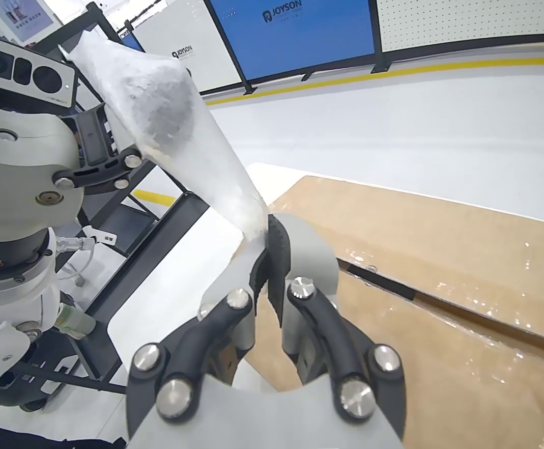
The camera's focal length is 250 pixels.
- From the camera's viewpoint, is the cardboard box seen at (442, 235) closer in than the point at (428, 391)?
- nope
